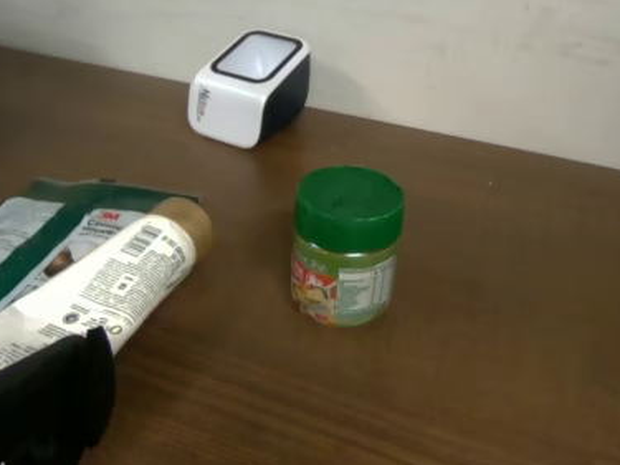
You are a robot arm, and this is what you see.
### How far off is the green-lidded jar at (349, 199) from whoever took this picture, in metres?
Approximately 0.317m.

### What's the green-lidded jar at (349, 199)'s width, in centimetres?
About 6.0cm.

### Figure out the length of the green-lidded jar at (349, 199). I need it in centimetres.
9.9cm, roughly.

